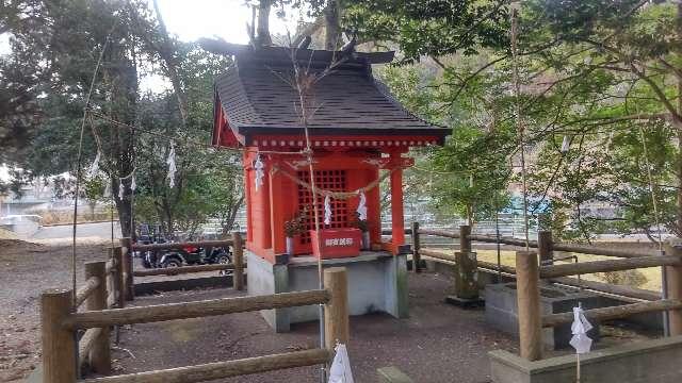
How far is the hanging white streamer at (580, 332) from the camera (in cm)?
365.0
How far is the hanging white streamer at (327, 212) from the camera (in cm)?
569.9
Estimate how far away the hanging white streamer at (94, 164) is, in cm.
478.1
